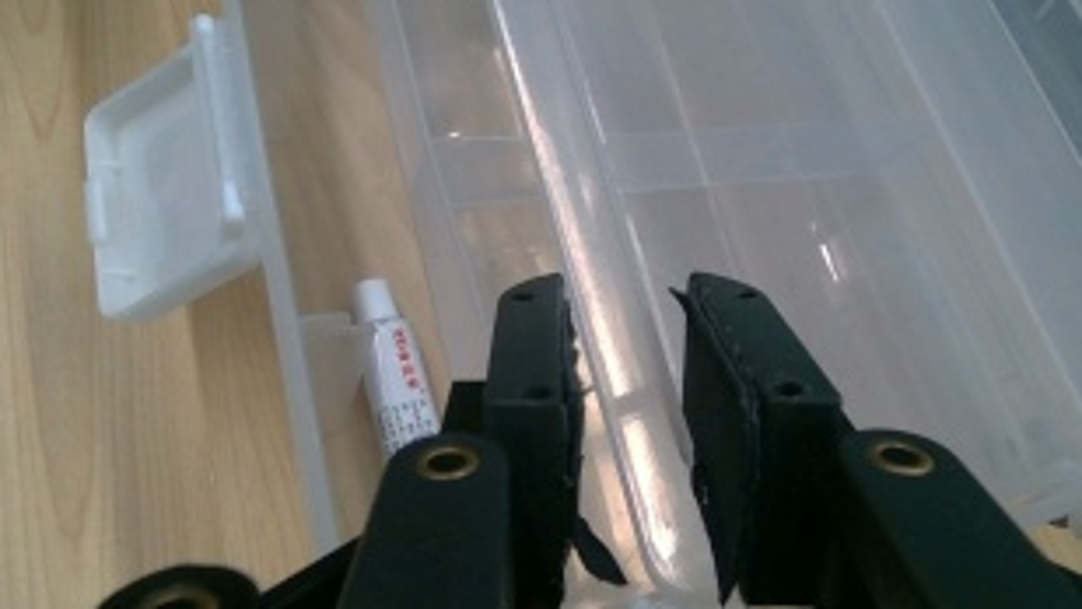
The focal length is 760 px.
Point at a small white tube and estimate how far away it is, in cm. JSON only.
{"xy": [397, 383], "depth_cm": 25.3}
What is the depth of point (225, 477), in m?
0.24
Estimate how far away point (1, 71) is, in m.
0.28
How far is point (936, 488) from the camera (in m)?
0.06
